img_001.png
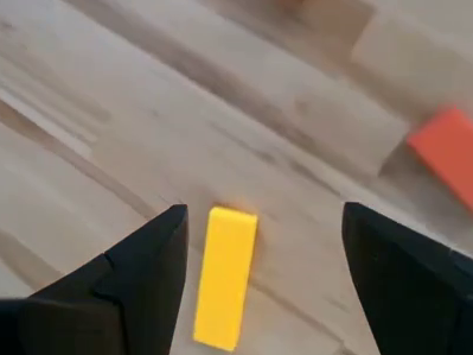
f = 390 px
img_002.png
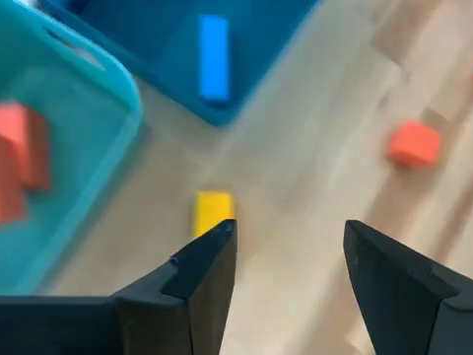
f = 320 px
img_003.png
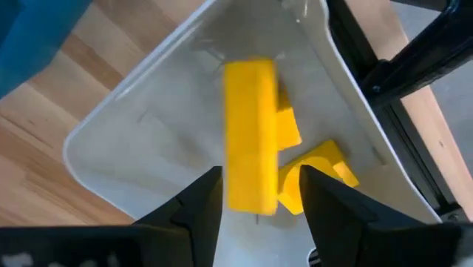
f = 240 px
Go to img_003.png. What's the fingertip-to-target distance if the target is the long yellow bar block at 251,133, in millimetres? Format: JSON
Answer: {"value_mm": 36}
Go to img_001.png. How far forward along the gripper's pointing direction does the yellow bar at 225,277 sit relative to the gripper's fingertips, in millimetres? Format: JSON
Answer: {"value_mm": 105}
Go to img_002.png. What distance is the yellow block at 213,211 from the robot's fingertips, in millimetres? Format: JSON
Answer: {"value_mm": 160}
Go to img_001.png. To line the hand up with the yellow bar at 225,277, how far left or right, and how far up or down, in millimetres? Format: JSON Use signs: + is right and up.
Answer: {"right_mm": -15, "up_mm": -103}
